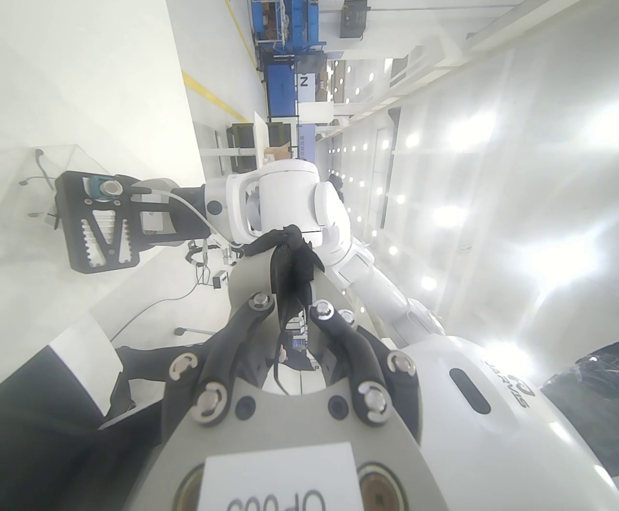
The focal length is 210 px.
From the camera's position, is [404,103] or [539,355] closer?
[539,355]

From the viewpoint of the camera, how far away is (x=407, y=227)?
5.257 m

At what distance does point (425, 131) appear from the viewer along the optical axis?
4.720 m

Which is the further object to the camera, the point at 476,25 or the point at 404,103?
the point at 404,103

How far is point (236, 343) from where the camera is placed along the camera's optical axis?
0.078 m

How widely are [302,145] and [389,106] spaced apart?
2449 millimetres

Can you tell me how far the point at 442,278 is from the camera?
4.538 m

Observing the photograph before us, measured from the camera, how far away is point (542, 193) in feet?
10.200

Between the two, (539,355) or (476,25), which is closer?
(539,355)

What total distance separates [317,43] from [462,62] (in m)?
2.767

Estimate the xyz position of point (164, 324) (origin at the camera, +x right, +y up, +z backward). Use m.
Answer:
(-0.891, -0.476, -1.444)

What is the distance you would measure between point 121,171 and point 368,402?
0.428 meters

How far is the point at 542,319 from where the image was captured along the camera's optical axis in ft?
10.448

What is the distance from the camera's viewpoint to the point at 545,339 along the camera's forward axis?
10.353 feet

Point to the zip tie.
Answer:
(290, 270)

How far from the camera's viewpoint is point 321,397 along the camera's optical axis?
6.4 centimetres

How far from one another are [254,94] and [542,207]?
5219 mm

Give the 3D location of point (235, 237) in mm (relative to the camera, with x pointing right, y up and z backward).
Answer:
(-72, 19, -246)
